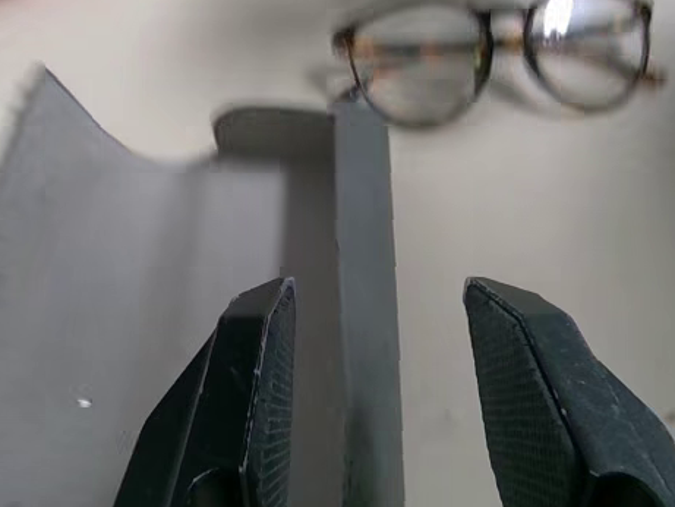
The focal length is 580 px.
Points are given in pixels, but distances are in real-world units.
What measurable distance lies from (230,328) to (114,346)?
0.318 ft

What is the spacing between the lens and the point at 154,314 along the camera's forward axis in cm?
16.5

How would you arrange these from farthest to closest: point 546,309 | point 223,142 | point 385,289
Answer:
point 223,142, point 385,289, point 546,309

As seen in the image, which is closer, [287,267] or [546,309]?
[546,309]

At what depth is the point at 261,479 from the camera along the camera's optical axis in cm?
6.4

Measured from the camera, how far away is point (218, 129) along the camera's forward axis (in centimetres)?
19.2

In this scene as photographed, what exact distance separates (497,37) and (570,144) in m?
0.059

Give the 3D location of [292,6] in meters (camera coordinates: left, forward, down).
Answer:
(0.020, 0.246, -0.106)

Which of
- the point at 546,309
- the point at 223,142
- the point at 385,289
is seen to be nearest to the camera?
the point at 546,309

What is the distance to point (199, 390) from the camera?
68 millimetres

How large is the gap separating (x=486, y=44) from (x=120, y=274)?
15.9 centimetres

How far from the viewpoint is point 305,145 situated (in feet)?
0.634

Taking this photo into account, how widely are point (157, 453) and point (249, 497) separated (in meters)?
0.011

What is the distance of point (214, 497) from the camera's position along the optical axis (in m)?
0.059

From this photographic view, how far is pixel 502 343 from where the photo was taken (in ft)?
0.262

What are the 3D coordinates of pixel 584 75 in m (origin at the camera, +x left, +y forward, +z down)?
(-0.095, 0.221, -0.068)

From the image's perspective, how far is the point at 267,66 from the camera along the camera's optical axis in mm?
225

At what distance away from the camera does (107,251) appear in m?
0.177

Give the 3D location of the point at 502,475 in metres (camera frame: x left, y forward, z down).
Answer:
(-0.023, 0.081, 0.031)

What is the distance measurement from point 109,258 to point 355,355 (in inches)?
3.71

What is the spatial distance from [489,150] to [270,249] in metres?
0.084

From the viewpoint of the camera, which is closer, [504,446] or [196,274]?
[504,446]

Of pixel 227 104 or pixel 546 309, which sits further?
pixel 227 104
